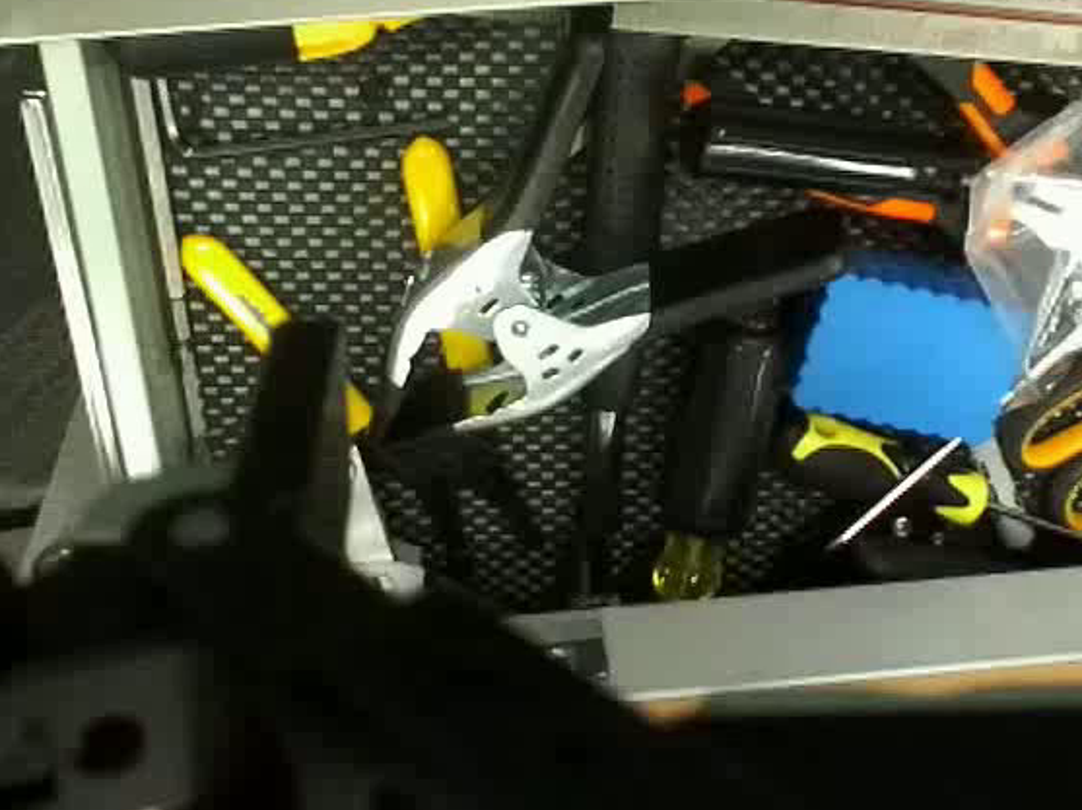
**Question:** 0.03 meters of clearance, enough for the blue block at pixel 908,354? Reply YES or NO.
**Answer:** NO

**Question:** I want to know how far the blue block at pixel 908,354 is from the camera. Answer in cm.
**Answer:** 44 centimeters

